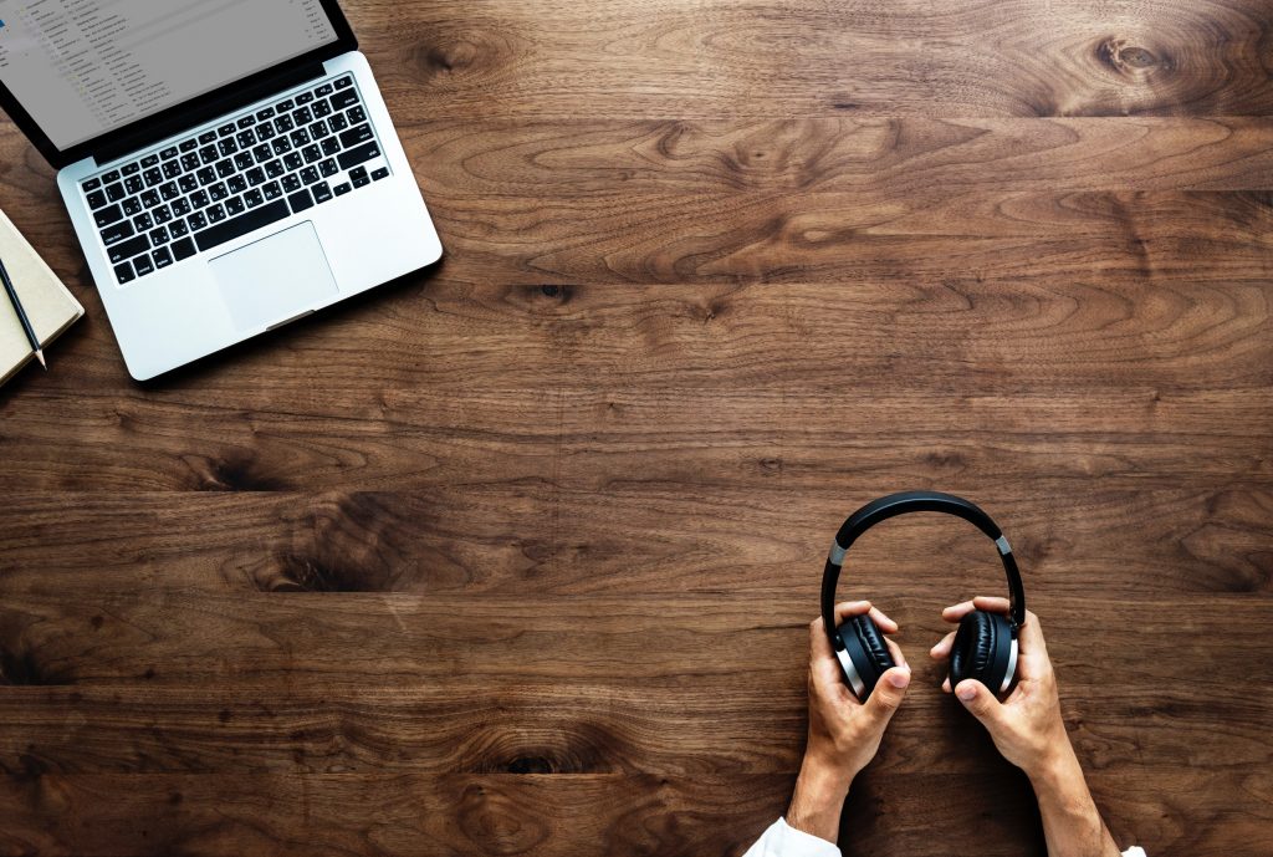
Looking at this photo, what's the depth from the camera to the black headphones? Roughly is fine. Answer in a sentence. In camera coordinates, the black headphones have a depth of 1.3 m.
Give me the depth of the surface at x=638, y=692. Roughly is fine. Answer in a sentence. The surface at x=638, y=692 lies at roughly 1.3 m from the camera.
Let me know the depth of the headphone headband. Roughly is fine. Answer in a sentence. The distance between the lens and the headphone headband is 1.2 m.
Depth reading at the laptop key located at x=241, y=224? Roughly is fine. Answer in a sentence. The depth of the laptop key located at x=241, y=224 is 1.3 m.
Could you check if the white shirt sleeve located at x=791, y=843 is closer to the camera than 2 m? Yep
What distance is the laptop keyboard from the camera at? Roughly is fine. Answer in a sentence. Looking through the camera, the laptop keyboard is about 1.3 m away.
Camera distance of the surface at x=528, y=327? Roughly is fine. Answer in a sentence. From where the picture was taken, the surface at x=528, y=327 is about 1.4 m away.
